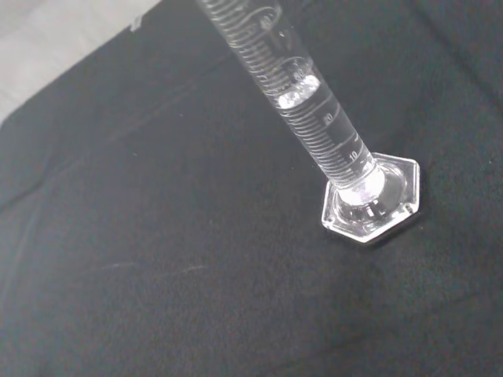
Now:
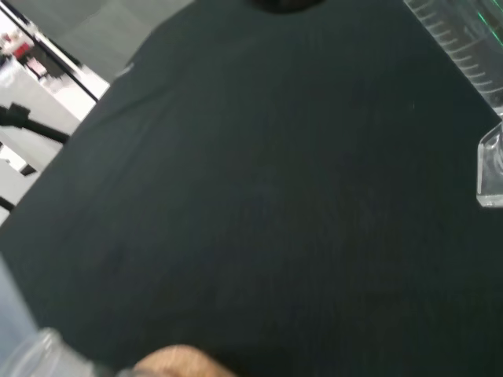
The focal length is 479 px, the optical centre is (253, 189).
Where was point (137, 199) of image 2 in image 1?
[45, 307]
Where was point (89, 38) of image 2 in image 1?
out of view
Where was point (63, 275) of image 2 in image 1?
out of view
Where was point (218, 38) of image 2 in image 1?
[89, 125]
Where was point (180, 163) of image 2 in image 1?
[87, 258]
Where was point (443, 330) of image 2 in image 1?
[405, 356]
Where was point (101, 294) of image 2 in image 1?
out of view
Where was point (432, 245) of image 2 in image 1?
[371, 285]
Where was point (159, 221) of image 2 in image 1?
[82, 325]
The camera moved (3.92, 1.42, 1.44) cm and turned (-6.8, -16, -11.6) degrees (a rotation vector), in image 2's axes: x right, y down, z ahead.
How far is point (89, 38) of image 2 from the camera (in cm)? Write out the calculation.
In image 1: out of view, so can't triangulate
Depth ≈ 204.2 cm
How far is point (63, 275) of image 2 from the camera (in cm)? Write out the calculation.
In image 1: out of view, so can't triangulate
Depth ≈ 42.2 cm
